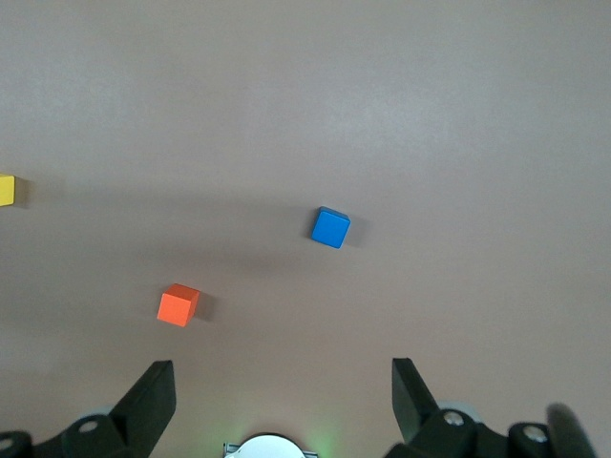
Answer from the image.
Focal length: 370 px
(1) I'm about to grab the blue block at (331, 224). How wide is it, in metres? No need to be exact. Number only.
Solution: 0.05
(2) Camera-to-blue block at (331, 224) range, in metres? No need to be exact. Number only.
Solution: 0.58
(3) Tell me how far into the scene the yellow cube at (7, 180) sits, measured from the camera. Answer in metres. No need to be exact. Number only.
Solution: 0.62
